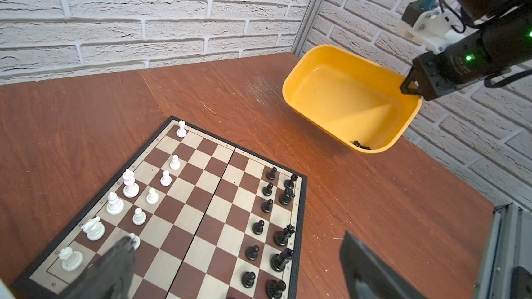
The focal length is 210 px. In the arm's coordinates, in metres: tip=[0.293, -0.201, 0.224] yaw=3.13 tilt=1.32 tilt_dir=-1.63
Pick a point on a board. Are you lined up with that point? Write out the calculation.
Board: at (194, 233)
Going straight down, the gripper lands: below the image
Error right in the image: about -0.018 m
Error up in the image: about 0.089 m
Image right, in the arm's axes = (cos(yaw), sin(yaw)) = (cos(3.13), sin(3.13)) = (-1.000, 0.012)
Image up, in the arm's axes = (-sin(yaw), cos(yaw)) = (-0.012, -1.000)
Move = error right * image right + error up * image up = -0.018 * (-1.000, 0.012) + 0.089 * (-0.012, -1.000) = (0.017, -0.089) m
Target = tip + move = (0.293, -0.201) + (0.017, -0.089) = (0.310, -0.290) m
Distance to move = sqrt(0.017^2 + (-0.089)^2) = 0.091 m
Lined up (within 0.02 m)? 0.091 >= 0.02, so no
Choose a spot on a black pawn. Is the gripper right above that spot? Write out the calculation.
Black pawn: at (267, 206)
Going straight down, the gripper lands: below the image
Error right in the image: about 0.085 m
Error up in the image: about 0.130 m
Image right, in the arm's axes = (cos(yaw), sin(yaw)) = (cos(3.13), sin(3.13)) = (-1.000, 0.012)
Image up, in the arm's axes = (-sin(yaw), cos(yaw)) = (-0.012, -1.000)
Move = error right * image right + error up * image up = 0.085 * (-1.000, 0.012) + 0.130 * (-0.012, -1.000) = (-0.087, -0.129) m
Target = tip + move = (0.293, -0.201) + (-0.087, -0.129) = (0.206, -0.330) m
Distance to move = sqrt((-0.087)^2 + (-0.129)^2) = 0.156 m
Lined up (within 0.02 m)? 0.156 >= 0.02, so no
